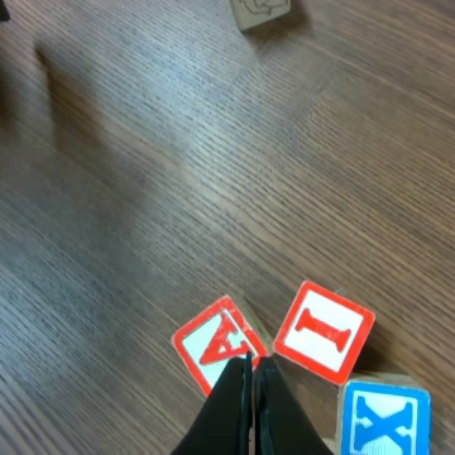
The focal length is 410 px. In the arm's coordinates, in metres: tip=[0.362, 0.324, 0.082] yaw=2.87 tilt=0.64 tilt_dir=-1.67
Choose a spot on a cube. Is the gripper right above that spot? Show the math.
Cube: at (215, 341)
Spot straight below the gripper: (277, 348)
Error right in the picture ≈ -0.023 m
Error up in the picture ≈ 0.003 m
Picture right, in the arm's axes = (cos(yaw), sin(yaw)) = (cos(2.87), sin(2.87)) = (-0.963, 0.268)
Picture up, in the arm's axes = (-sin(yaw), cos(yaw)) = (-0.268, -0.963)
Move = error right · picture right + error up · picture up = -0.023 · (-0.963, 0.268) + 0.003 · (-0.268, -0.963) = (0.021, -0.009) m
Goal = tip + move = (0.362, 0.324) + (0.021, -0.009) = (0.383, 0.315) m
Distance to move = √(0.021² + (-0.009)²) = 0.023 m
Lined up (within 0.02 m)? 0.023 ≥ 0.02, so no
